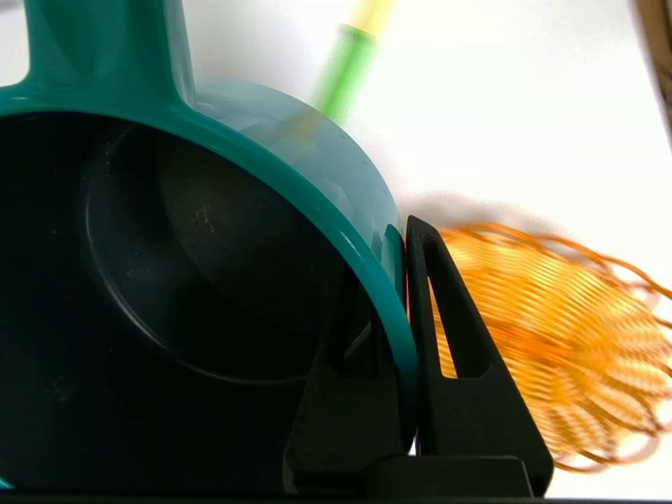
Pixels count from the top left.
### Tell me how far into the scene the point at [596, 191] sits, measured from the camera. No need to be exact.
285 mm

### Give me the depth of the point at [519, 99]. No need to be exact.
286 mm

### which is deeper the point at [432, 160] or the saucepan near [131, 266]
the point at [432, 160]

